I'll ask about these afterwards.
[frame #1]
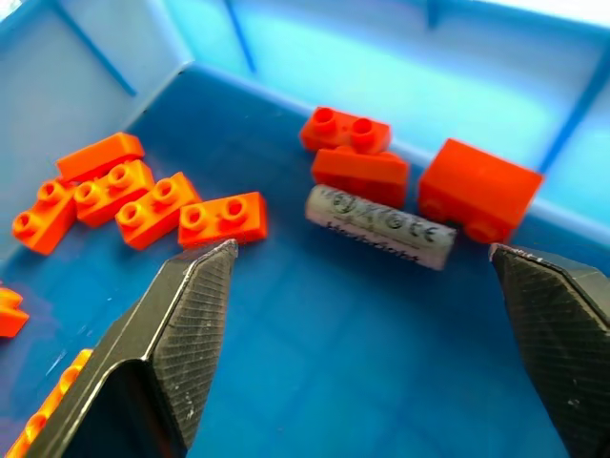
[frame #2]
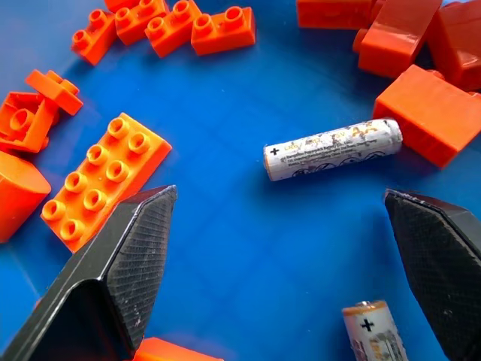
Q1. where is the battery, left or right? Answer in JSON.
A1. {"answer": "right"}

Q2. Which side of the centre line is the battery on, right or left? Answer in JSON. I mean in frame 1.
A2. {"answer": "right"}

